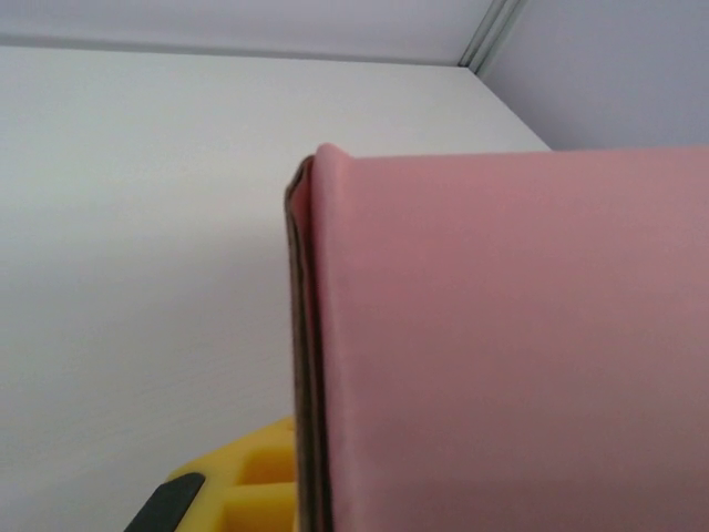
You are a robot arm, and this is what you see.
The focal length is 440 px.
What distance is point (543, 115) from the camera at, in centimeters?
67.3 centimeters
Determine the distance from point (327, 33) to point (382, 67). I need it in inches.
3.3 inches
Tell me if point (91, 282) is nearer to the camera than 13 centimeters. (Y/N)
N
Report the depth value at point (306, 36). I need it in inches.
21.7 inches
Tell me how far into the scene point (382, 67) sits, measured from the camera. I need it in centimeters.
58.9 centimeters
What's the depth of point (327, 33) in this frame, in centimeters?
56.7 centimeters
